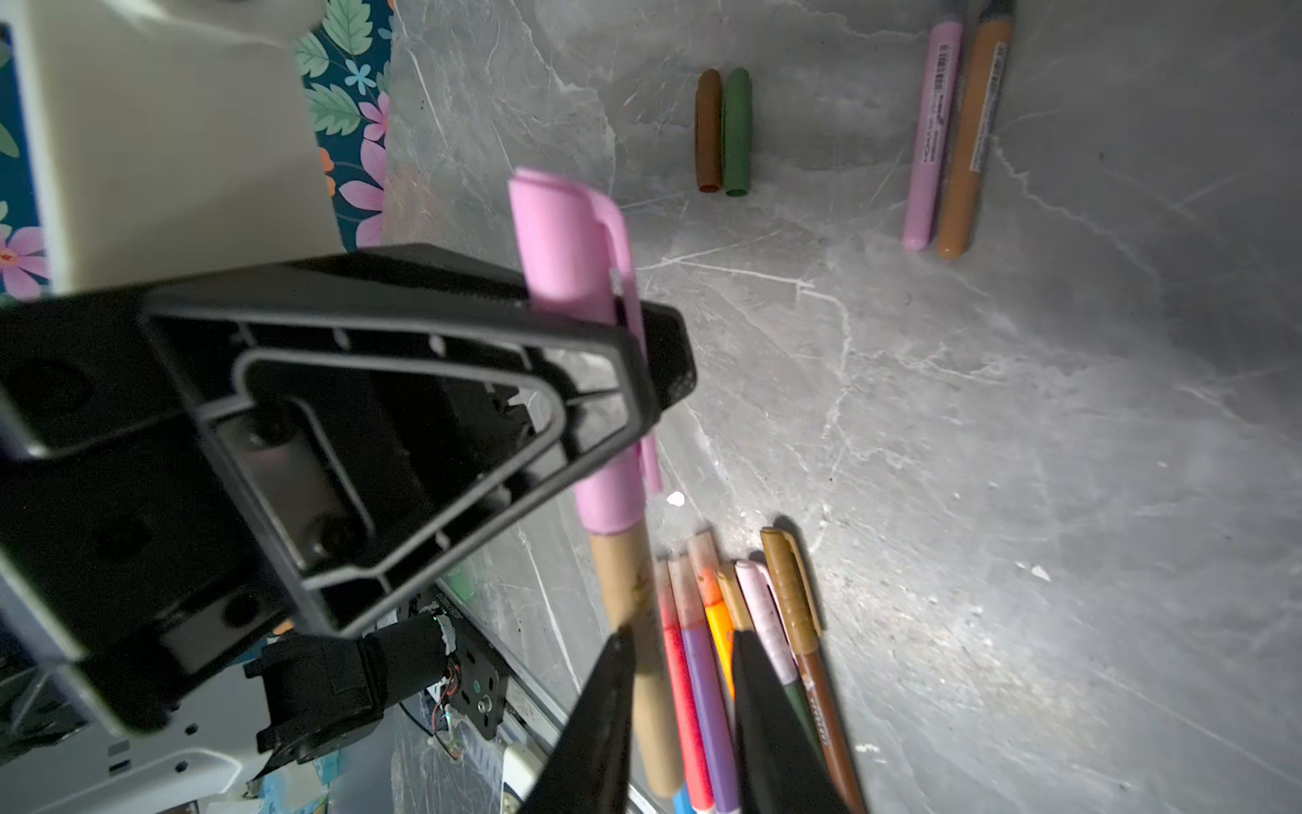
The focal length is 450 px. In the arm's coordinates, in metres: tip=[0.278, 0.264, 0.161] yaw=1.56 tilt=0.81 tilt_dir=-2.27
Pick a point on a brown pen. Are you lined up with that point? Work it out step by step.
Brown pen: pixel (793, 591)
Where the gripper would land if lowered vertically: (878, 511)
Error right in the picture ~ -0.038 m
Error up in the picture ~ -0.040 m
Picture right, in the arm's axes = (cos(yaw), sin(yaw)) = (cos(1.56), sin(1.56)) = (0.011, 1.000)
Picture up, in the arm's axes = (-sin(yaw), cos(yaw)) = (-1.000, 0.011)
Move = error right * picture right + error up * picture up = -0.038 * (0.011, 1.000) + (-0.040) * (-1.000, 0.011) = (0.040, -0.038) m
Target = tip + move = (0.278, 0.264) + (0.040, -0.038) = (0.318, 0.226) m
Length of the move = sqrt(0.040**2 + (-0.038)**2) = 0.055 m
Lined up (within 0.02 m)? 0.055 >= 0.02, so no
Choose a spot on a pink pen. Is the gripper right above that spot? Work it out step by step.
Pink pen: pixel (947, 35)
Where the gripper would land if lowered vertically: (878, 511)
Error right in the picture ~ 0.031 m
Error up in the picture ~ 0.183 m
Picture right, in the arm's axes = (cos(yaw), sin(yaw)) = (cos(1.56), sin(1.56)) = (0.011, 1.000)
Picture up, in the arm's axes = (-sin(yaw), cos(yaw)) = (-1.000, 0.011)
Move = error right * picture right + error up * picture up = 0.031 * (0.011, 1.000) + 0.183 * (-1.000, 0.011) = (-0.183, 0.033) m
Target = tip + move = (0.278, 0.264) + (-0.183, 0.033) = (0.095, 0.297) m
Length of the move = sqrt((-0.183)**2 + 0.033**2) = 0.186 m
Lined up (within 0.02 m)? 0.186 >= 0.02, so no
